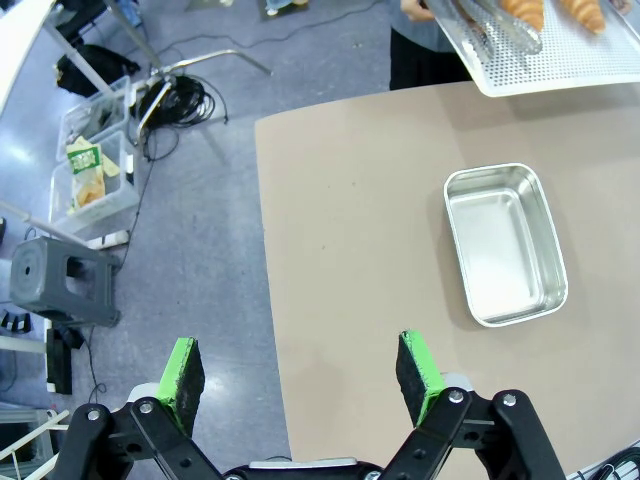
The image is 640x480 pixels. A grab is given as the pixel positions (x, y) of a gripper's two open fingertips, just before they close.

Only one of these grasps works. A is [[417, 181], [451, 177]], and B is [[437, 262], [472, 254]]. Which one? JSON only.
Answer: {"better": "B", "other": "finger_hits_object"}

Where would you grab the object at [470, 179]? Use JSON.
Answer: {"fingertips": [[489, 162], [497, 192]]}

